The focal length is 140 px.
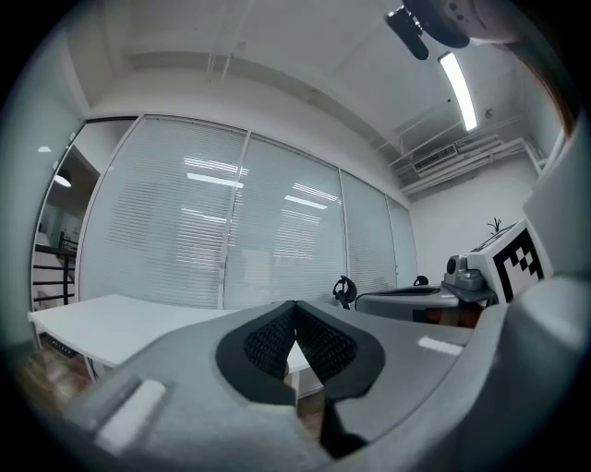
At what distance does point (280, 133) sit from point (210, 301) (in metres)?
1.64

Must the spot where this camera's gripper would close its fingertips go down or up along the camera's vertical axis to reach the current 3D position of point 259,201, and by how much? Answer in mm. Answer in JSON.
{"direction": "up", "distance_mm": 306}

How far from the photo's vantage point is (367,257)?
1.51 meters

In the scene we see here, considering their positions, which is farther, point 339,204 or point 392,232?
point 392,232

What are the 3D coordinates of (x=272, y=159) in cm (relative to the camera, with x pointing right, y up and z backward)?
(-21.4, 69.3, -117.6)

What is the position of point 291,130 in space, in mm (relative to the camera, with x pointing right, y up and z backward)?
(-57, 1198, -1382)

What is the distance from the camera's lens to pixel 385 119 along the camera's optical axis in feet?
5.72

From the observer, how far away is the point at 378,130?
6.341 feet

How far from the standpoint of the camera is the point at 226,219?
883 mm

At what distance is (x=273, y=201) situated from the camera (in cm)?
109.0

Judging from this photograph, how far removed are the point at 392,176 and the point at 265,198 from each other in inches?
118.01

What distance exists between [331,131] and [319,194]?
125.3cm

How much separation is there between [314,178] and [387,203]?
153.2 cm

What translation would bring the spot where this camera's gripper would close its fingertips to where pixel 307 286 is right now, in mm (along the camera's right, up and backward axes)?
(86, -364, -964)

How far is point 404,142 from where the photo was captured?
2075 mm

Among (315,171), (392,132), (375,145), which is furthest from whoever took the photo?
(375,145)

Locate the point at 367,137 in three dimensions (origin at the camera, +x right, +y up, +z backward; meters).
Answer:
(1.420, 1.946, -2.290)

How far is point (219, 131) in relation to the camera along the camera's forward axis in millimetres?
972

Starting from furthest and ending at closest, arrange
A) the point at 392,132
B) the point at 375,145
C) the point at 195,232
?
the point at 375,145
the point at 392,132
the point at 195,232

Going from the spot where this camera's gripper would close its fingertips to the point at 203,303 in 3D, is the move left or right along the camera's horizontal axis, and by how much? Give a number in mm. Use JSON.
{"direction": "left", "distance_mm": 572}

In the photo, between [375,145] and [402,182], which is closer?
[375,145]

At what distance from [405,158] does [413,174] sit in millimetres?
577

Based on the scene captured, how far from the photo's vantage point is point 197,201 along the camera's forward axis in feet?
2.65

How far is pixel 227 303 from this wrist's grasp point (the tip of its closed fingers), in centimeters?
88.9

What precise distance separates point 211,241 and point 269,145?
1019mm

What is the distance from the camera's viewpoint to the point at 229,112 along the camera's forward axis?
104.1 centimetres

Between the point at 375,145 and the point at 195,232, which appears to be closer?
the point at 195,232
